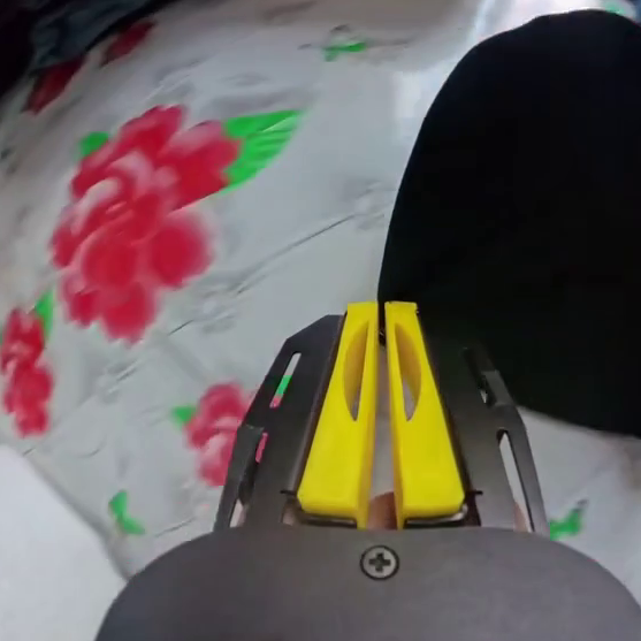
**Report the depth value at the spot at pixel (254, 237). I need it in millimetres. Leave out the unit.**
203

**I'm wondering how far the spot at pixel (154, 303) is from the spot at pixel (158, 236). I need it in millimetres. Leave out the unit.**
49

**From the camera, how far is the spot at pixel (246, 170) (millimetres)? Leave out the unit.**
210

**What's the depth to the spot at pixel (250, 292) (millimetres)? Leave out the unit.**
200

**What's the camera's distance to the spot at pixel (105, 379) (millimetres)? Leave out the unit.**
222

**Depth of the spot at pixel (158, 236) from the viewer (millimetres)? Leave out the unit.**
221

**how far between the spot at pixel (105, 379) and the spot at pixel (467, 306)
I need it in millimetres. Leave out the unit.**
262

